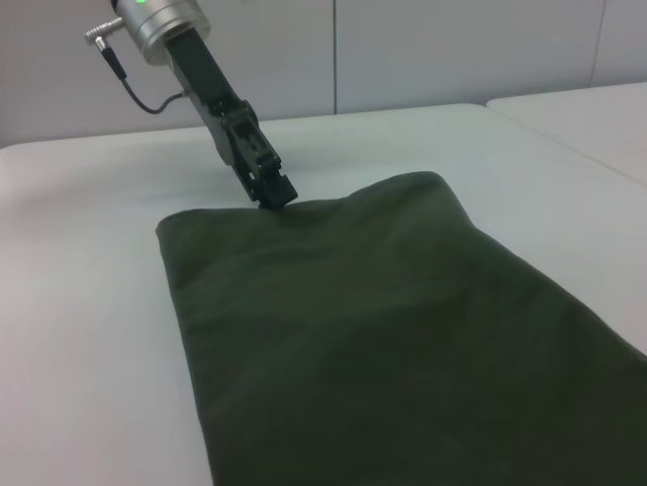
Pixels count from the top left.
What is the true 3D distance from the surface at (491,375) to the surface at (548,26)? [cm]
67.6
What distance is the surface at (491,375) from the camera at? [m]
0.327
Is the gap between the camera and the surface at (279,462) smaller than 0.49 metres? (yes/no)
yes
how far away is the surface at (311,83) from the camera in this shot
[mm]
801
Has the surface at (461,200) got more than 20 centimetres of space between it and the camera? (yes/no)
yes
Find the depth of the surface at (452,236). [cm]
46.8
